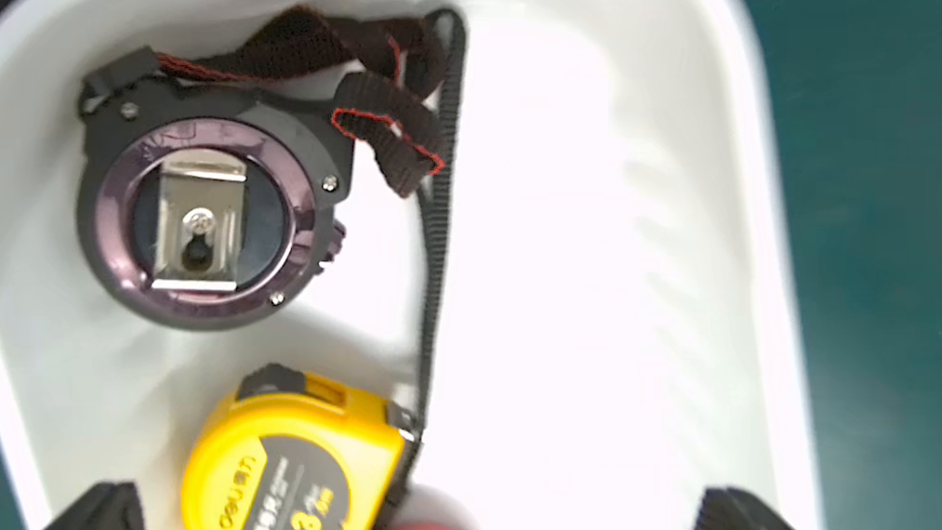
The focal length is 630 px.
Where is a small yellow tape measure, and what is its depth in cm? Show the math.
Location: (296, 455)
Endpoints: (196, 444), (377, 517)
Span in the image = √((377 − 196)² + (517 − 444)²) = 195 px
Real span ≈ 5.3 cm
Depth = focal length × real span ÷ span in the image = 630 × 5.3 ÷ 195 = 17.1 cm
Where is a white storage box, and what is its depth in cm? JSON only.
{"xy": [618, 354], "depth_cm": 18.9}
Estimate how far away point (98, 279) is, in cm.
15.0
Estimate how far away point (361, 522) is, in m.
0.173
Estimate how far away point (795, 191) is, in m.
0.181
